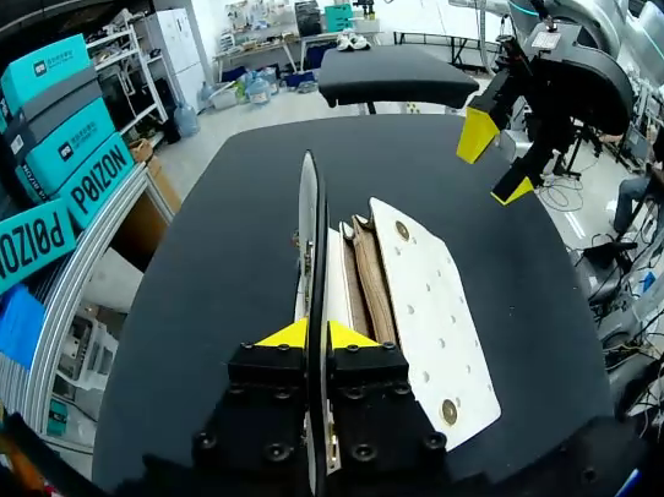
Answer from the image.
### How far away does the spot at <235, 80> sit from the point where this was shot?
358.1 centimeters

### For this image, determine the depth of the spot at <135, 339>.
28.6 centimeters

### Tell me how far into the scene the spot at <243, 89> sits, measured from the camera.
331.1 centimeters

### Distance of the spot at <243, 89> relative to the spot at <235, 80>?
60.0 centimeters

### Which of these two is further from the camera: the spot at <357, 186>, the spot at <116, 370>?
the spot at <357, 186>

### What's the camera depth reading for the spot at <406, 41>?
328.8 centimeters

### Compute the depth of the spot at <336, 364> in camera coordinates.
8.3 centimeters

